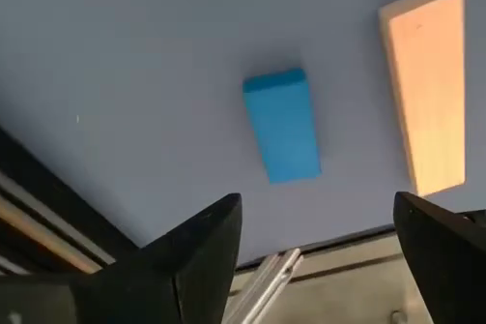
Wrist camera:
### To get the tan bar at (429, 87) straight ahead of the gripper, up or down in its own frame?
up

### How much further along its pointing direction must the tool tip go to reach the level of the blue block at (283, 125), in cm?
4.5 cm

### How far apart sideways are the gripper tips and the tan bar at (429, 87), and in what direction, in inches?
right by 2.1 in

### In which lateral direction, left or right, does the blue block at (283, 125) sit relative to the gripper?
left

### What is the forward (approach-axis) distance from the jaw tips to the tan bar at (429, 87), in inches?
1.8 in

